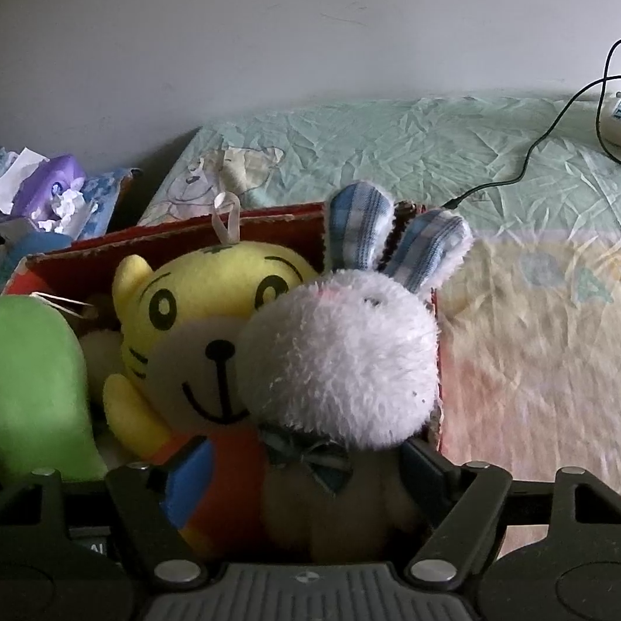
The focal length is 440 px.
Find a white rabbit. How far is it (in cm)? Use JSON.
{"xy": [339, 360], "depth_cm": 13.9}
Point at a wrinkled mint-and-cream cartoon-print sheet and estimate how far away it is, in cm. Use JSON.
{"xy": [609, 312], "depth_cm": 29.5}
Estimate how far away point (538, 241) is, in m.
0.351
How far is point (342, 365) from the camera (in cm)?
13.9
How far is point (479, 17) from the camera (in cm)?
42.0
